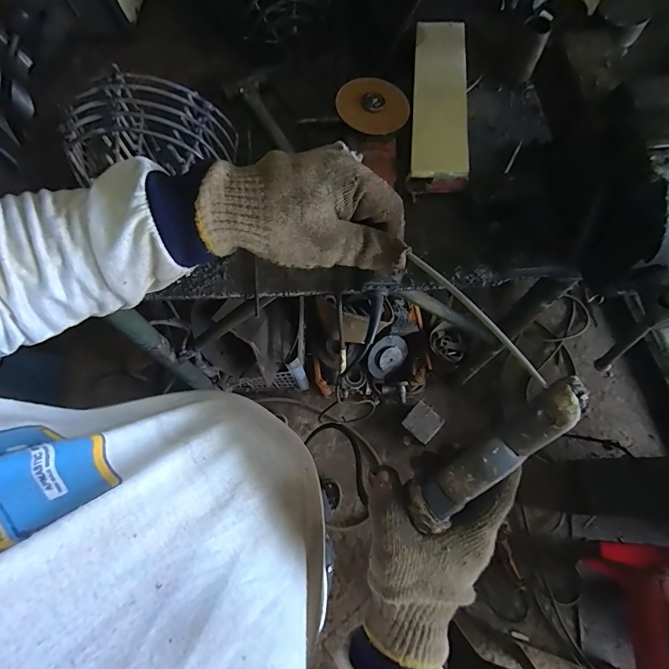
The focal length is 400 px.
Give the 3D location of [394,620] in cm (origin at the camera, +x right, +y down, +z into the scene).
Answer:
(4.3, 20.2, 28.1)

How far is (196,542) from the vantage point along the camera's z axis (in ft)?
0.794

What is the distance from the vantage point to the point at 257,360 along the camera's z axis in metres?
1.120

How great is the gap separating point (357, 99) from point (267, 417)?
41.4cm

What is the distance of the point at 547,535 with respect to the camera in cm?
118.4

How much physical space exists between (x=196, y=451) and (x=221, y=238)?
15.0 cm

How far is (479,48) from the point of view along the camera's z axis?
2.119ft

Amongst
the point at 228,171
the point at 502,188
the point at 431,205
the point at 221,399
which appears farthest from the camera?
the point at 431,205

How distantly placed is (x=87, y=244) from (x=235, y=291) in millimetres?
255

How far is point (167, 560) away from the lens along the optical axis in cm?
22.1

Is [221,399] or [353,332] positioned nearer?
[221,399]

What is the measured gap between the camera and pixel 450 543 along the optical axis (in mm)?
279

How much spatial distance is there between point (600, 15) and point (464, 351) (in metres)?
0.903

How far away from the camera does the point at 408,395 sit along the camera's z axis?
1.307 meters

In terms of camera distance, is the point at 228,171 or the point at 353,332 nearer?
the point at 228,171

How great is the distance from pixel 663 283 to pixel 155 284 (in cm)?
45.7

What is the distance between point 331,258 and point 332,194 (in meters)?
0.041

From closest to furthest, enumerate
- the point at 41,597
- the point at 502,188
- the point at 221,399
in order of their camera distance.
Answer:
the point at 41,597, the point at 221,399, the point at 502,188

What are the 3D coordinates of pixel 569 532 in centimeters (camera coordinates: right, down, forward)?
(70.6, 59.3, 119.5)

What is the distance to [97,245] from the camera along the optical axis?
0.257 meters

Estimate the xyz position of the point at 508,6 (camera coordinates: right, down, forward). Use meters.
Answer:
(0.296, -0.558, 0.677)

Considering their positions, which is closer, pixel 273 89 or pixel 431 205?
pixel 431 205

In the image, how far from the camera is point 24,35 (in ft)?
1.890
